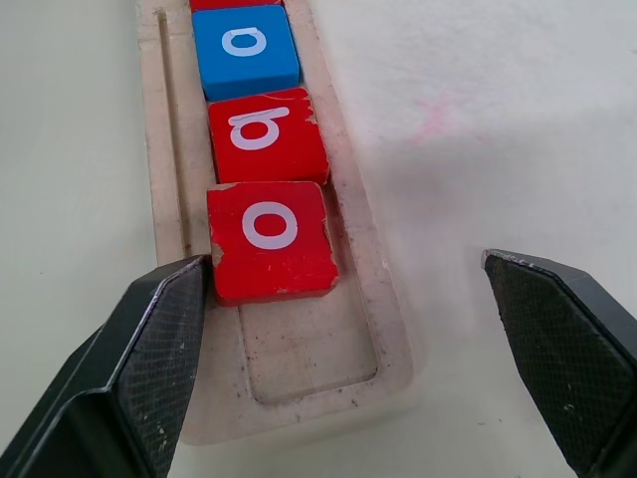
From this photo, how wide is the red block at pixel <273, 253> in inches? Reply in plain English.
To grasp the red block at pixel <273, 253>, the gripper must open about 1.1 inches.
If you measured straight from the blue block at pixel <246, 54> to the wooden tray at pixel <282, 363> with a ruler, what would you get in inches? Reply in plain English.
Between the blue block at pixel <246, 54> and the wooden tray at pixel <282, 363>, the distance is 3.7 inches.
distance camera the wooden tray at pixel <282, 363>
(Unit: inches) Reply in plain English.
In camera coordinates, the wooden tray at pixel <282, 363> has a depth of 3.7 inches.
